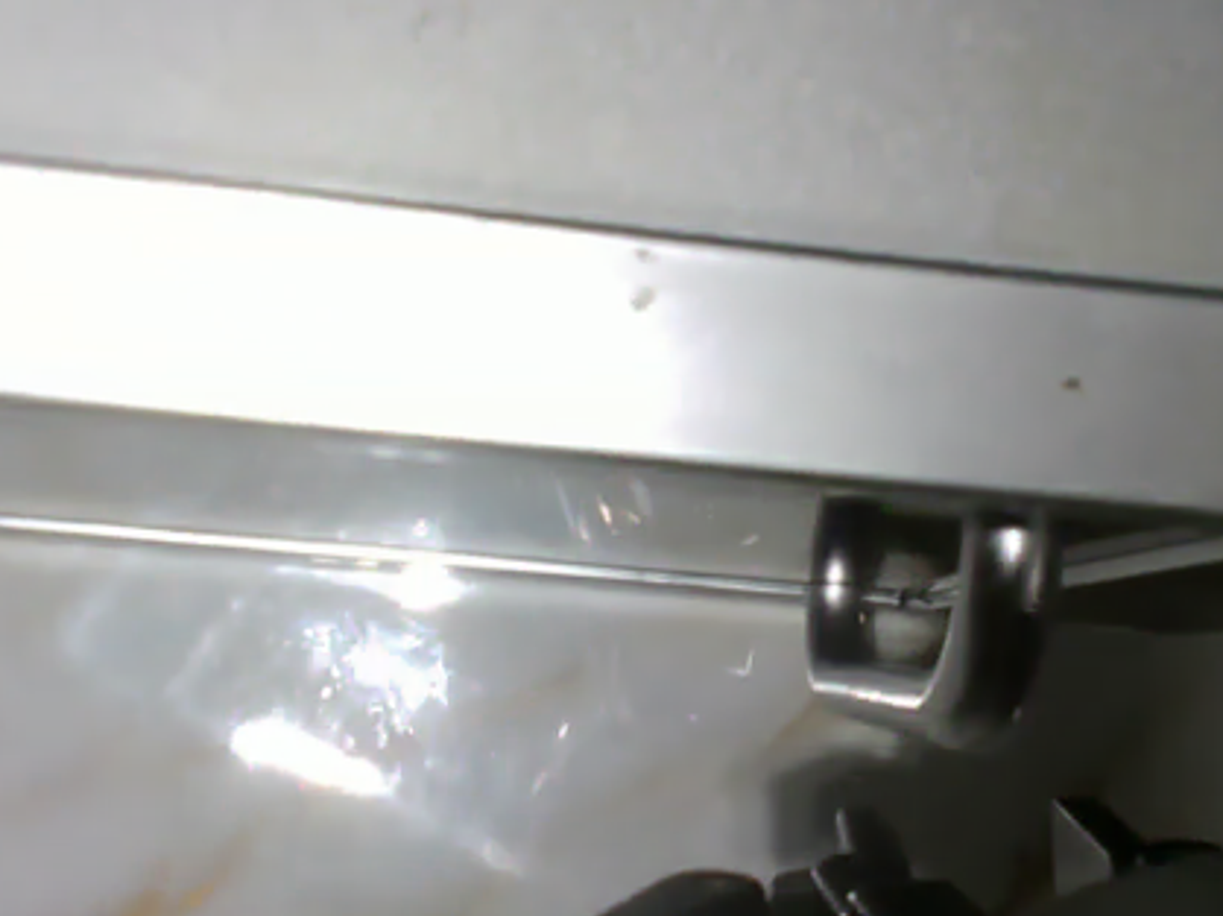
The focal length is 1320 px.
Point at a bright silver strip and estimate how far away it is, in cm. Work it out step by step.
Location: (4, 279)
Edges: (558, 447), (582, 232)
Apparent span = √((582 - 558)² + (447 - 232)²) = 216 px
Physical span ≈ 2.3 cm
Depth = focal length × physical span / apparent span = 1320 × 2.3 / 216 = 14.1 cm
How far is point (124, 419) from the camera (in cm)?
14.5
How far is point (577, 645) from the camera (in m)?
0.402
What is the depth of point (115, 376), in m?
0.136
